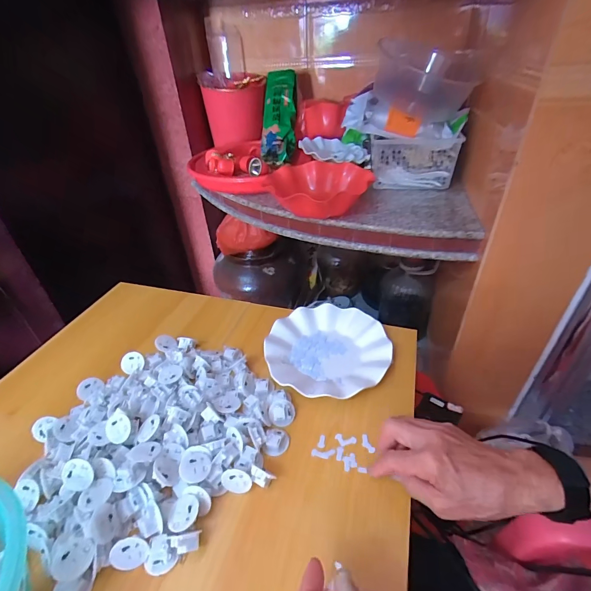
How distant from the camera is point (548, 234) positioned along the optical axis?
0.588 m

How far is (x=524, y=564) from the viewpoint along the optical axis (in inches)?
14.51

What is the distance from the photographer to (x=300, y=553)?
329 mm

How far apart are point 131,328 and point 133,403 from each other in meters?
0.206

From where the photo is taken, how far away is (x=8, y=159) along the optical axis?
117.8 cm

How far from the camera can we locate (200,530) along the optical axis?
339 mm

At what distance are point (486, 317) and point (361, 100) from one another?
0.593 m

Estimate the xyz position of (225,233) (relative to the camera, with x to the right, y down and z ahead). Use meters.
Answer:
(-0.220, -0.195, 1.075)

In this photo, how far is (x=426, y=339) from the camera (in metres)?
1.118

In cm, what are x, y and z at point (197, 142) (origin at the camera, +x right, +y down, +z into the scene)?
(-30.0, -47.0, 105.6)

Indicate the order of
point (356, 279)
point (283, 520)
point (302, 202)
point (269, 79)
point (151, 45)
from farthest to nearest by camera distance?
point (356, 279) → point (269, 79) → point (151, 45) → point (302, 202) → point (283, 520)

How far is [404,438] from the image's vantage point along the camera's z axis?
1.156 ft

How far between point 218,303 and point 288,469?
0.346m

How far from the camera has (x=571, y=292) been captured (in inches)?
25.76

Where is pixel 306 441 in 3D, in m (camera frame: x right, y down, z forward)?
(0.013, 0.176, 0.415)

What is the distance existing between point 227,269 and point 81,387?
0.686 m

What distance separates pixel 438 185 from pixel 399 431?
63.9 cm

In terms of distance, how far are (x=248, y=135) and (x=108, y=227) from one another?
73.7 centimetres

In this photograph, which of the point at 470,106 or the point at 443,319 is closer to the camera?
the point at 470,106

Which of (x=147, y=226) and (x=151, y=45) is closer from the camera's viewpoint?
(x=151, y=45)

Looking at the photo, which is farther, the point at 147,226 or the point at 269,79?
the point at 147,226

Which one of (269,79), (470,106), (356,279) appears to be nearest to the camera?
(470,106)

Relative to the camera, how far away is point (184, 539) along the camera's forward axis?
12.47 inches
